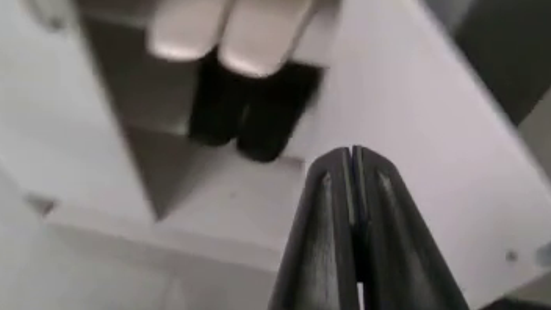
Say the depth of the spot at column 143, row 229.
105.8 centimetres
How far is the slippers @ column 265, row 19 from the spot at column 301, row 11?
4.2 centimetres
Depth of the slippers @ column 265, row 19 from the viewer?
59.5 centimetres
